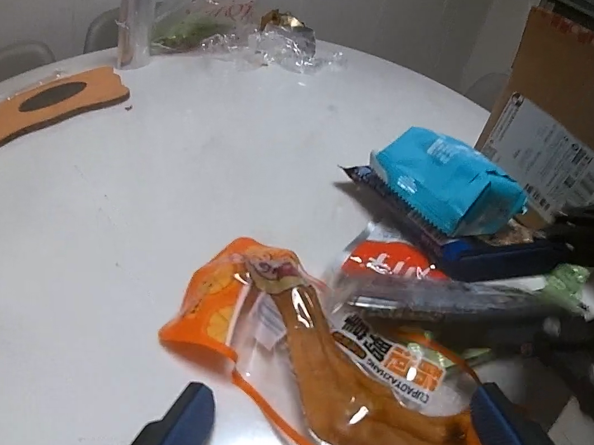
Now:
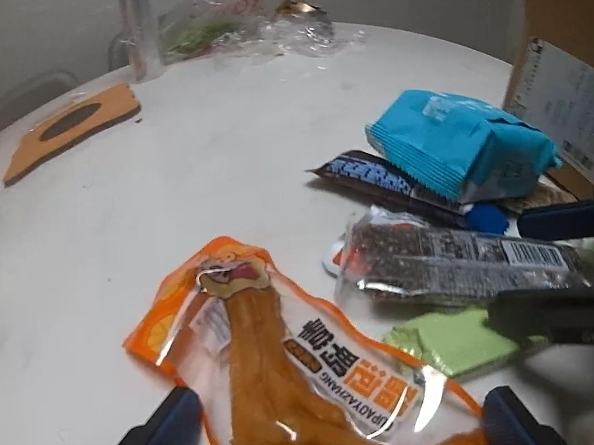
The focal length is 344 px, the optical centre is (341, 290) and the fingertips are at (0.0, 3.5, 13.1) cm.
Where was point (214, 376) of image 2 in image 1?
[262, 364]
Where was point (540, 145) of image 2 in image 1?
[517, 195]
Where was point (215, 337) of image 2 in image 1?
[266, 329]
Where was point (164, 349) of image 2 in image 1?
[227, 338]
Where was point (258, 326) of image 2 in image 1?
[314, 319]
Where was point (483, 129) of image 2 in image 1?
[482, 179]
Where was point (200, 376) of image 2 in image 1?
[250, 364]
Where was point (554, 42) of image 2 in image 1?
[532, 99]
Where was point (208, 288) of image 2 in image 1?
[259, 283]
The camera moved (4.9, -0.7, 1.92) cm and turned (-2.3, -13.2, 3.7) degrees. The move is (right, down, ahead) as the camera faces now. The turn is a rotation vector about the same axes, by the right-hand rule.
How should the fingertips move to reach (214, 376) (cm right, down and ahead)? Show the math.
In image 1: (262, 364)
Lens distortion: small
With the camera's turn undone = (262, 364) rotated by (2.3, 13.2, -3.7) degrees = (347, 350)
Shift in x = 347 - 214 = 133 px
Pixels from centre = 347 - 341 = 6 px
Depth = (focal length * move right - pixels from centre * move ahead) / shift = (344 * 4.9 - 6 * 1.92) / 133 = (1685.6 - 11.52) / 133 = 1674.08 / 133 = 12.6 cm
Right of the camera ~ -5.0 cm
Down from the camera ~ 3.4 cm
Offset = (right, down, depth) - fingertips = (-5.0, 3.4, 12.6) - (0.0, 3.5, 13.1) = (-5.0, -0.1, -0.5) cm
Between the fingers? no
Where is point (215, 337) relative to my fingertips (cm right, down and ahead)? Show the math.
In image 1: (266, 329)
Lens distortion: small
With the camera's turn undone = (266, 329) rotated by (2.3, 13.2, -3.7) degrees = (349, 316)
Shift in x = 349 - 215 = 134 px
Pixels from centre = 349 - 341 = 8 px
Depth = (focal length * move right - pixels from centre * move ahead) / shift = (344 * 4.9 - 8 * 1.92) / 134 = (1685.6 - 15.36) / 134 = 1670.24 / 134 = 12.5 cm
Right of the camera ~ -4.9 cm
Down from the camera ~ 1.8 cm
Offset = (right, down, depth) - fingertips = (-4.9, 1.8, 12.5) - (0.0, 3.5, 13.1) = (-4.9, -1.7, -0.6) cm
Between the fingers? maybe
